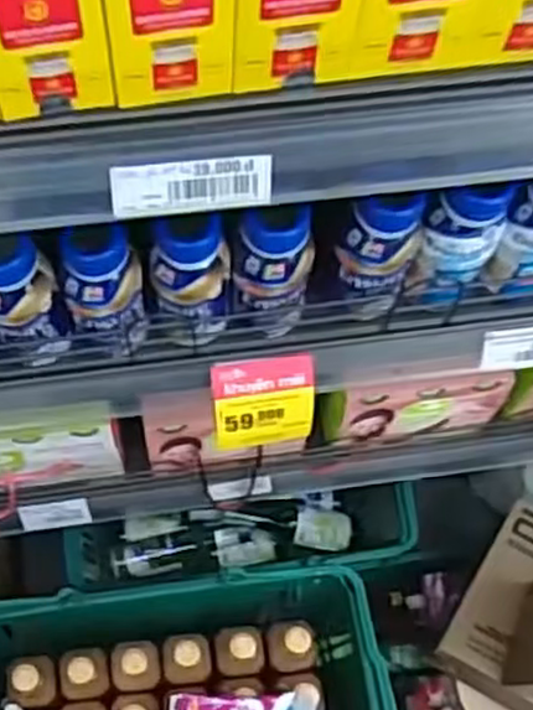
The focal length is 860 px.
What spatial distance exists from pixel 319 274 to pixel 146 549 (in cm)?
69.7

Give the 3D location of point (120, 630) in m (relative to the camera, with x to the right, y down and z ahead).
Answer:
(-0.162, 0.308, 0.923)

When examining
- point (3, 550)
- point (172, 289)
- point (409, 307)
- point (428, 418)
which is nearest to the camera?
point (172, 289)

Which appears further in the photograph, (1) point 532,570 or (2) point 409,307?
(1) point 532,570

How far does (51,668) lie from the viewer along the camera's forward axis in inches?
36.00

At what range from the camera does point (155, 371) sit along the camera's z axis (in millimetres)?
694

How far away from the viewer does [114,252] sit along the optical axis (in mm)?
566

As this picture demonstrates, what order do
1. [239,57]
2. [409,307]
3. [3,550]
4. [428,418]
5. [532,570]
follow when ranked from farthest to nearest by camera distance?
[3,550], [532,570], [428,418], [409,307], [239,57]

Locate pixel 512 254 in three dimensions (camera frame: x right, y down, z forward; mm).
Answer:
(175, -69, 653)

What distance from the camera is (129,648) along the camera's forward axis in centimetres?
90.5

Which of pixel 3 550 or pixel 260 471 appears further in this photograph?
pixel 3 550

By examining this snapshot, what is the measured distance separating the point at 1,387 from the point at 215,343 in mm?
195

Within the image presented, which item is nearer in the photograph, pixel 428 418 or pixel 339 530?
pixel 428 418

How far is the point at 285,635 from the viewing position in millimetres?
932

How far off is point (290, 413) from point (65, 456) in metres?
0.274

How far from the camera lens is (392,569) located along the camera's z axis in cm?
132.1

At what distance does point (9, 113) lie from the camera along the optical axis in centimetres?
40.7

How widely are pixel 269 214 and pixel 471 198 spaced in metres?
0.135

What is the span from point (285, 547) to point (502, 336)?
65.4cm

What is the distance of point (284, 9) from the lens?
38.6 cm

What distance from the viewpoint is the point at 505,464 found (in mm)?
1337

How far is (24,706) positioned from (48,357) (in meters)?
0.462

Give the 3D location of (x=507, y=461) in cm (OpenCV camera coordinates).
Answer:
(36.3, 16.4, 133.3)
